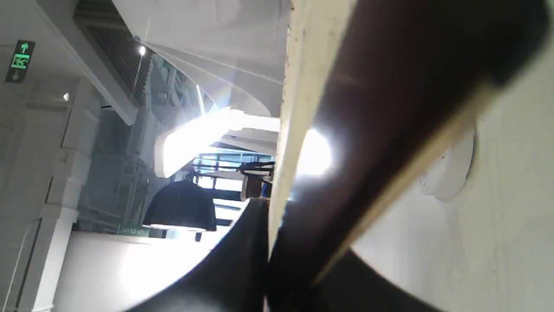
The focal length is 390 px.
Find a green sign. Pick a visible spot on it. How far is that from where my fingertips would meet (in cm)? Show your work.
Where the fingertips would meet: pixel (282, 229), depth ≈ 12.1 cm
Green sign: pixel (19, 61), depth ≈ 350.8 cm
Forward = object depth - fingertip depth = 350.8 - 12.1 = 338.7 cm
Right of the fingertips ≈ -233.7 cm
Down from the fingertips ≈ -67.6 cm
Distance = √(forward² + right² + down²) = √(338.7² + (-233.7)² + (-67.6)²) = 417.0 cm
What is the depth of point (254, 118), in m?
0.57
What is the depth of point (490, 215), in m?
0.46
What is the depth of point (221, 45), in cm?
196.5
